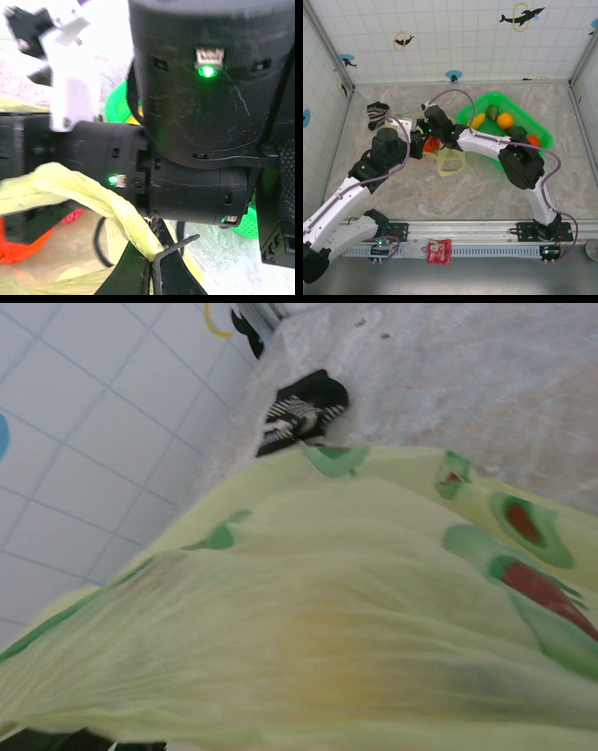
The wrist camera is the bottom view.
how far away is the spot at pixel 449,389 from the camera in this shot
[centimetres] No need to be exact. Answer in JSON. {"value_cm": 29}
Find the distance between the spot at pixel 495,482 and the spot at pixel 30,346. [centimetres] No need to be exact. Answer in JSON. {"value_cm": 46}
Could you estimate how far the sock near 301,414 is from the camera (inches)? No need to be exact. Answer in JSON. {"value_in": 15}
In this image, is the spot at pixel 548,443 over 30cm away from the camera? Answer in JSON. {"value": false}
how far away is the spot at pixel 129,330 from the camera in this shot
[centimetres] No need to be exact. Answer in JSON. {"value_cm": 44}
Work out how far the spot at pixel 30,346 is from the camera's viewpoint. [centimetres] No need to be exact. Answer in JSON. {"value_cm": 38}
